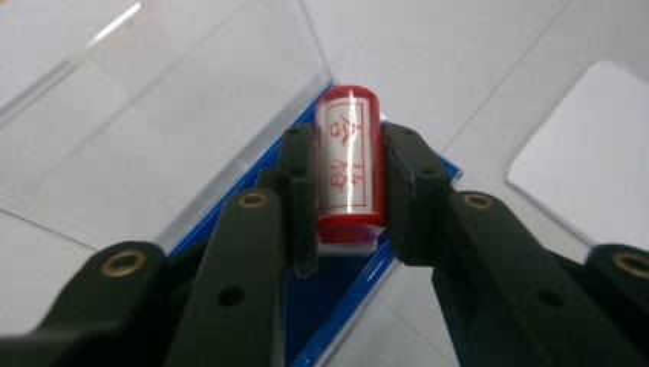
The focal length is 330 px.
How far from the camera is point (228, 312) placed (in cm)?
5.0

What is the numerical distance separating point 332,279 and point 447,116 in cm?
11.5

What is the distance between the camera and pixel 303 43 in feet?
0.700

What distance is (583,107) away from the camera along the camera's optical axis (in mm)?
190

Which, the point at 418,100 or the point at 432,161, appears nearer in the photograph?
the point at 432,161

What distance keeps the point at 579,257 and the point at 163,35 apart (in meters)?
0.276

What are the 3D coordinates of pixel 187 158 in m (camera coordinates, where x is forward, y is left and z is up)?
(0.190, 0.078, 0.015)

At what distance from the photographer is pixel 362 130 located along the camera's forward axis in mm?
103

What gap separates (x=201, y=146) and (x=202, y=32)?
83 mm

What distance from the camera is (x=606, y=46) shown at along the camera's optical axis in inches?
8.10

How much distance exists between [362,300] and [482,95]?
13.9 cm

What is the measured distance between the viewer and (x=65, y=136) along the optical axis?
0.643 ft

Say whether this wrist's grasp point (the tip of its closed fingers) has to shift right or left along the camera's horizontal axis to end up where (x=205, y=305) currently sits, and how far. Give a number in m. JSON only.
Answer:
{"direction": "left", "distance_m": 0.023}

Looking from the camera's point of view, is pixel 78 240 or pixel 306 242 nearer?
pixel 306 242

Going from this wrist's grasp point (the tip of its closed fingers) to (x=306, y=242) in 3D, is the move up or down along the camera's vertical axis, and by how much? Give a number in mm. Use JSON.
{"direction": "down", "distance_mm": 20}

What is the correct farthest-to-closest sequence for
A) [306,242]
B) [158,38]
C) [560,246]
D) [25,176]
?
[158,38] → [25,176] → [560,246] → [306,242]

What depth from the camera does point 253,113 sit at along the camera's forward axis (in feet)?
0.649

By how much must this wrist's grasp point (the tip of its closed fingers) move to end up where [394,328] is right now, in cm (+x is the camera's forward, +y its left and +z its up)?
(5.0, -2.8, -7.3)

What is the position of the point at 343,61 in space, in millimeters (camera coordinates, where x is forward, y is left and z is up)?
(208, -12, 76)

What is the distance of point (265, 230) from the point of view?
6.9 centimetres

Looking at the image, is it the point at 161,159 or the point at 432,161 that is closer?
the point at 432,161

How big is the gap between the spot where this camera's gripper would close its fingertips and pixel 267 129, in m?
0.098

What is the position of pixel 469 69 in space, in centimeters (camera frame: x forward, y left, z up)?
(20.3, -8.9, 7.0)

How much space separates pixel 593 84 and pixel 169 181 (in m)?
0.252

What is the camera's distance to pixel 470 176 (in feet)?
0.595

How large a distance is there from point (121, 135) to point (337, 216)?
0.530ft

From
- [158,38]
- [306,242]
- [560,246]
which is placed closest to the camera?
[306,242]
